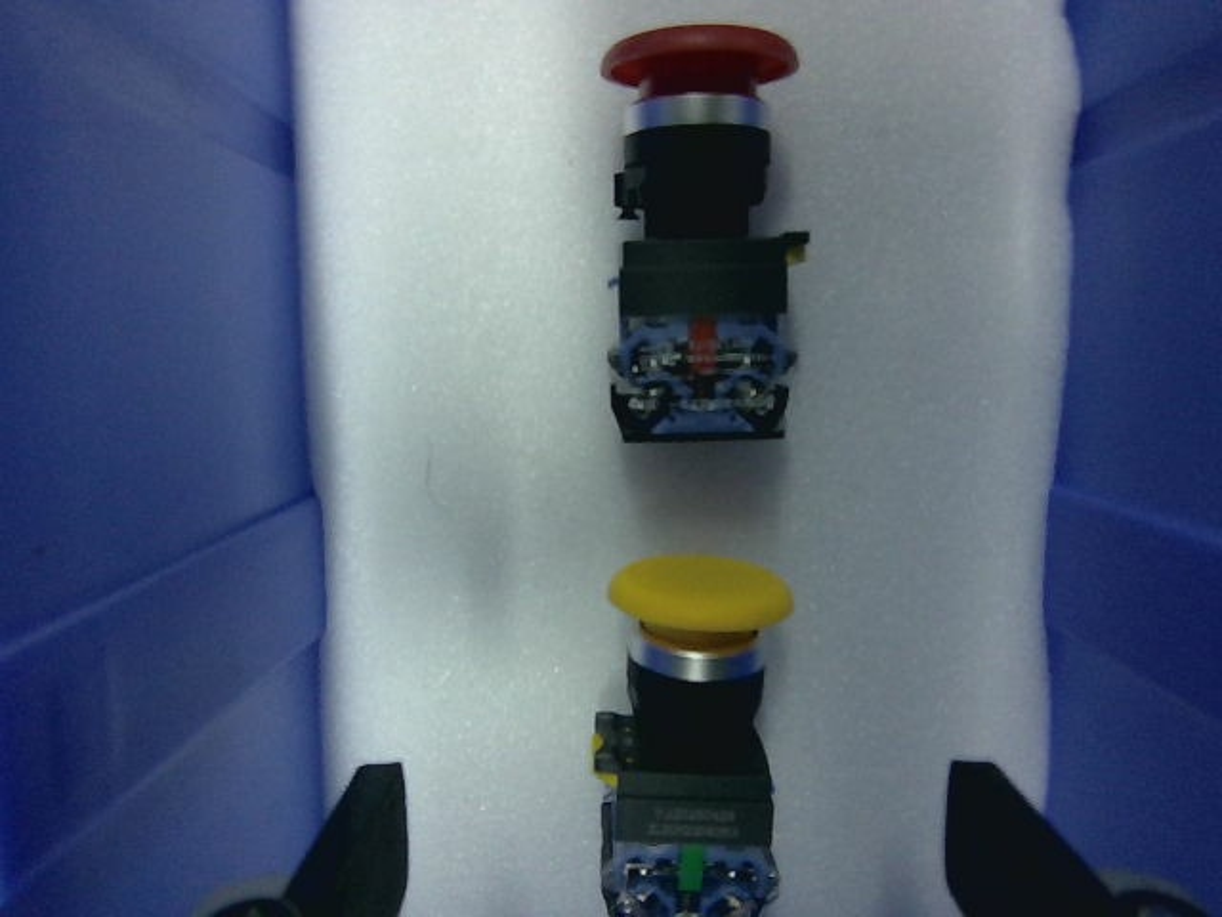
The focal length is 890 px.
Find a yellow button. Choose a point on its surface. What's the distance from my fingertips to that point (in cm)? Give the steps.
Where the fingertips would meet: pixel (684, 779), depth ≈ 16.0 cm
Yellow button: pixel (701, 593), depth ≈ 19.0 cm
Ahead = object depth - fingertip depth = 19.0 - 16.0 = 3.0 cm
Right of the fingertips ≈ 0.6 cm
Down from the fingertips ≈ -2.9 cm
Straight-line distance = √(ahead² + right² + down²) = √(3.0² + 0.6² + (-2.9)²) = 4.2 cm
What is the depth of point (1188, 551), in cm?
16.0
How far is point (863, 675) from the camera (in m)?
0.213
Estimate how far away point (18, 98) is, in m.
0.114
